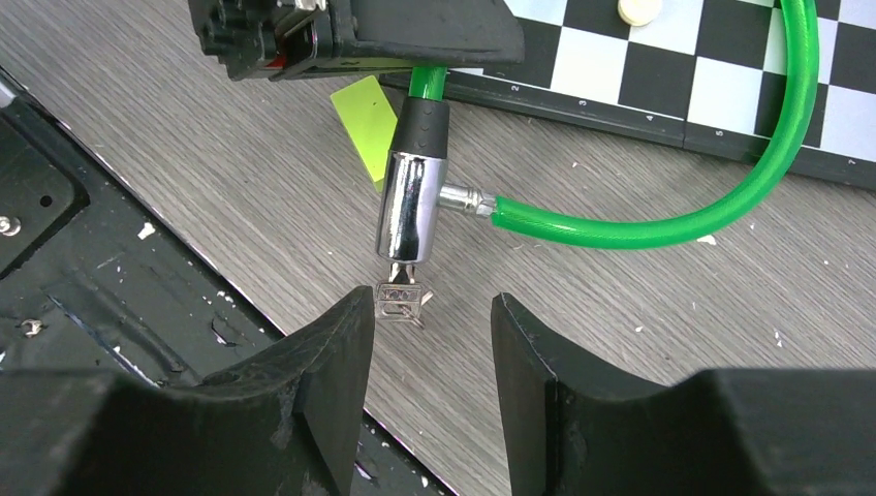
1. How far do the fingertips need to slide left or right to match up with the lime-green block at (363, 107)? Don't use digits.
Thirty-six millimetres left
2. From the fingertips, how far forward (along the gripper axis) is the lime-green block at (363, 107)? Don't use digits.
One hundred twelve millimetres
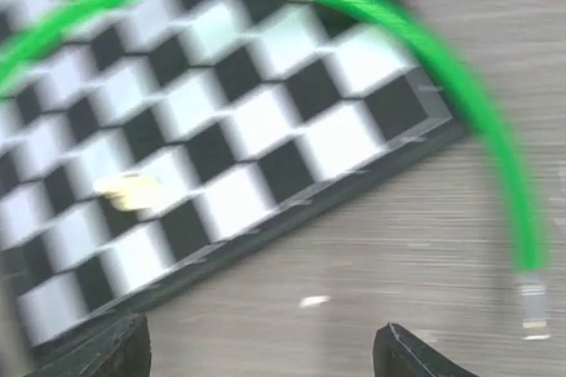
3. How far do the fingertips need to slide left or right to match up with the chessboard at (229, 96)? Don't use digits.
Twenty-three millimetres left
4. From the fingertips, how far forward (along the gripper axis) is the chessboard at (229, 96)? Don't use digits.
Two hundred thirteen millimetres
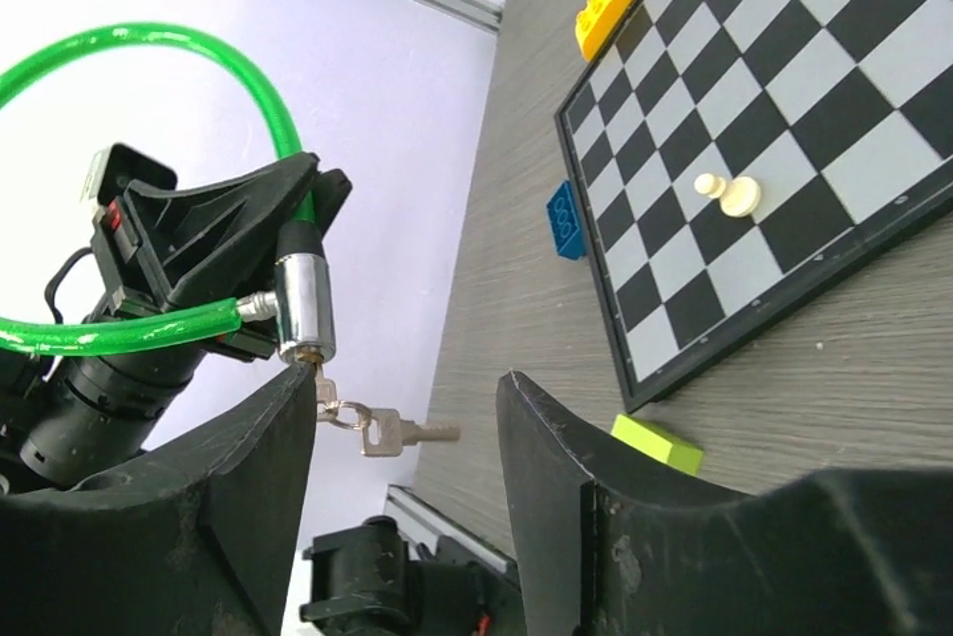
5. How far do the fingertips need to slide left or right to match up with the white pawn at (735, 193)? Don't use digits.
One hundred sixty-nine millimetres right
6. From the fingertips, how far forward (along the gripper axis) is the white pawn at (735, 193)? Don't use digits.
One hundred fifty-nine millimetres
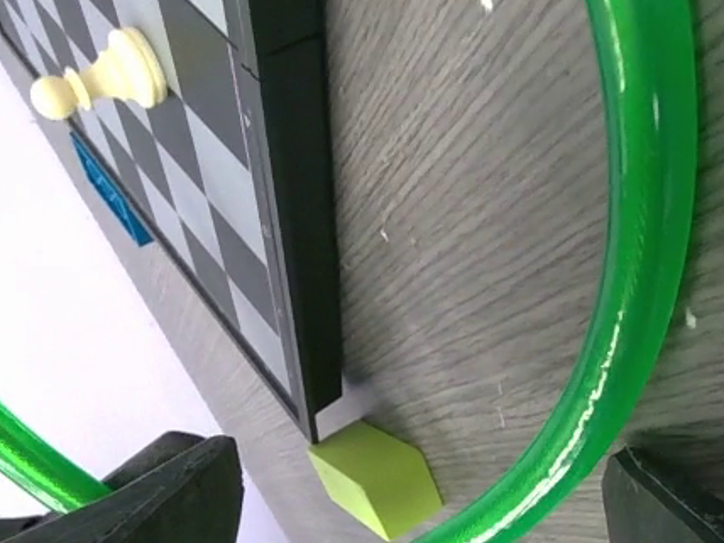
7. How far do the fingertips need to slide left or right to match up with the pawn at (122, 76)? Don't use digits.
Eighty-two millimetres left
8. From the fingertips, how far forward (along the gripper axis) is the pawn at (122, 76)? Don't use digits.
One hundred four millimetres
